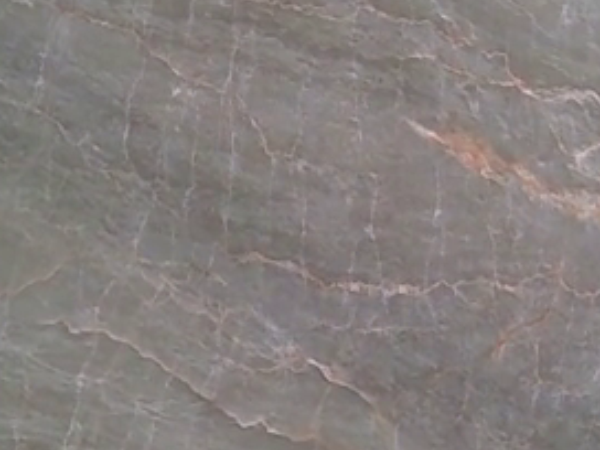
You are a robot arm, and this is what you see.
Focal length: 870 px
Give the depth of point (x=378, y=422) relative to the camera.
about 24.1 cm

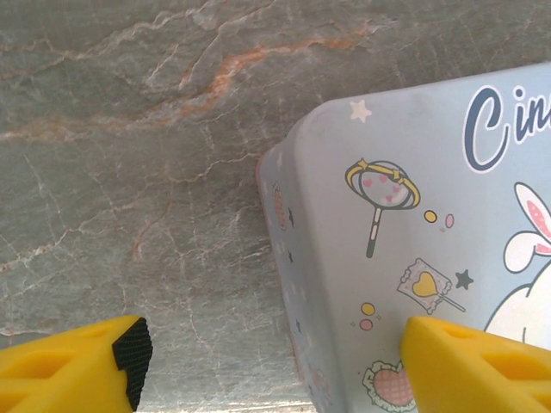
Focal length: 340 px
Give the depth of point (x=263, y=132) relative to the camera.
about 15.8 cm

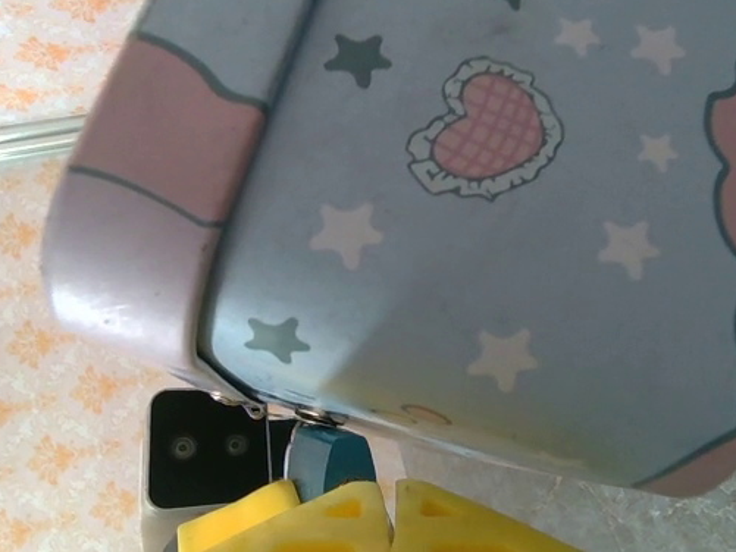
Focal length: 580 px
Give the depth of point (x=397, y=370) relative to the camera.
about 6.7 cm

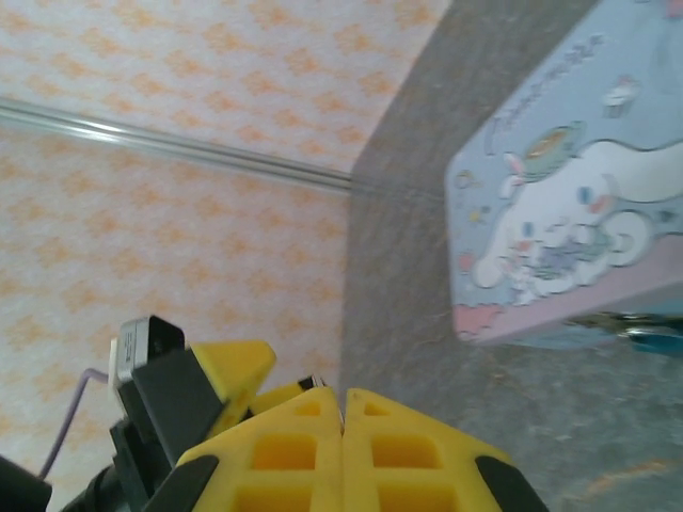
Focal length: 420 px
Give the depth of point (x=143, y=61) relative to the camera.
about 67.6 cm

